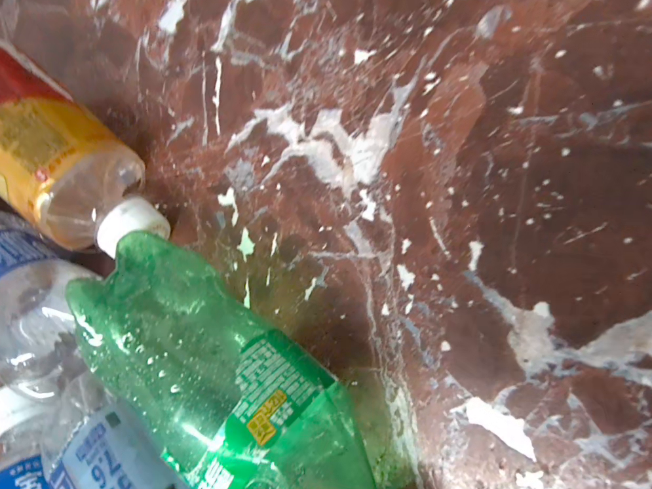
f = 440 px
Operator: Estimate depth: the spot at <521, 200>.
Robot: 15.2 cm.
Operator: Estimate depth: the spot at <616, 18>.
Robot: 14.0 cm.
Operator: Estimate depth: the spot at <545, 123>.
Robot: 14.9 cm.
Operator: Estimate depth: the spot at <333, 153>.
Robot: 19.3 cm.
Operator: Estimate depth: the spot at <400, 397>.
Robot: 17.3 cm.
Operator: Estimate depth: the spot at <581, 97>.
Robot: 14.4 cm.
